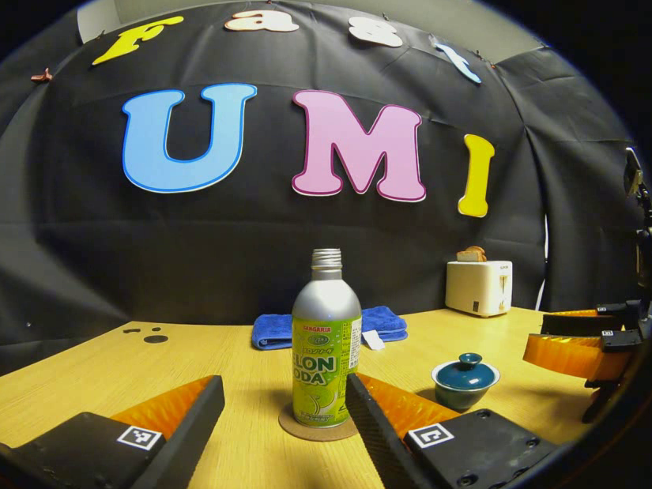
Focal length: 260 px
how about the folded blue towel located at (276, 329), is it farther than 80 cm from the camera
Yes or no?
no

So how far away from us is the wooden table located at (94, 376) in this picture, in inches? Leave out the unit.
7.3

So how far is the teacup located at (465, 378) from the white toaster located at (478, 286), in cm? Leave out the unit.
48.4

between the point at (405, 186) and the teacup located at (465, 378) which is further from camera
point at (405, 186)

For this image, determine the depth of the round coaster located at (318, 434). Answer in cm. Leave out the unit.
17.1

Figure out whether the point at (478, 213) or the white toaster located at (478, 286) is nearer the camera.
white toaster located at (478, 286)

